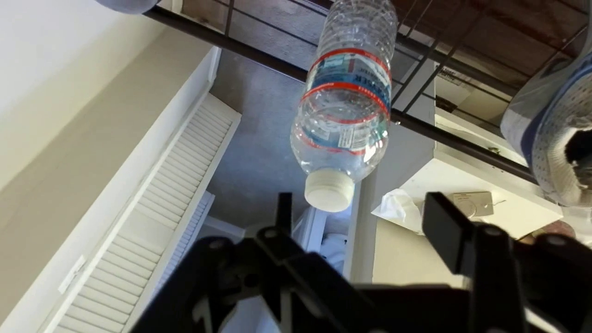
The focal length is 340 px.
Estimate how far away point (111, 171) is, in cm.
102.1
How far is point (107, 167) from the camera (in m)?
1.024
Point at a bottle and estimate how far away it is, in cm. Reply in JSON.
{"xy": [349, 101], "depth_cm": 20.2}
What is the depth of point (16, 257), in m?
0.805
